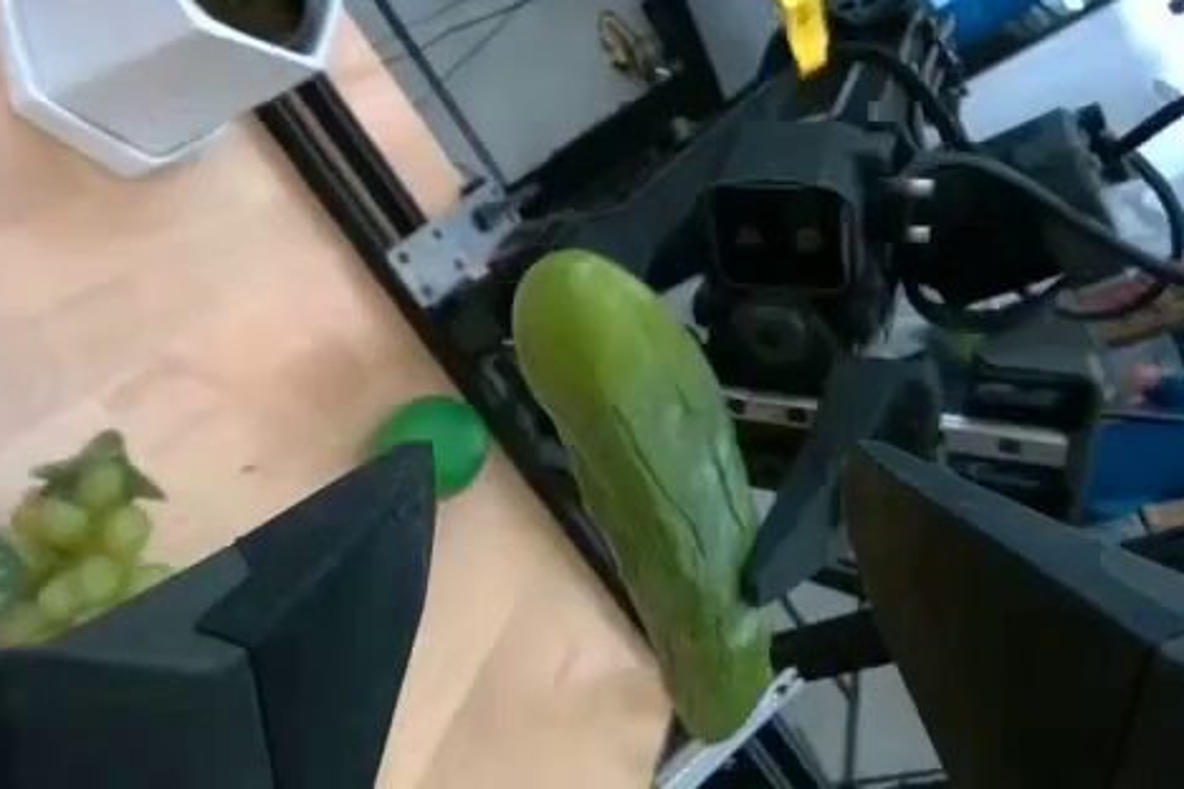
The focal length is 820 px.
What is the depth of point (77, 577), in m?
0.332
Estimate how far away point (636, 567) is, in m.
0.194
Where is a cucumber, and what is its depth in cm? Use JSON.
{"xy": [613, 362], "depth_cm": 17.5}
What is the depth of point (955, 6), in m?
1.372
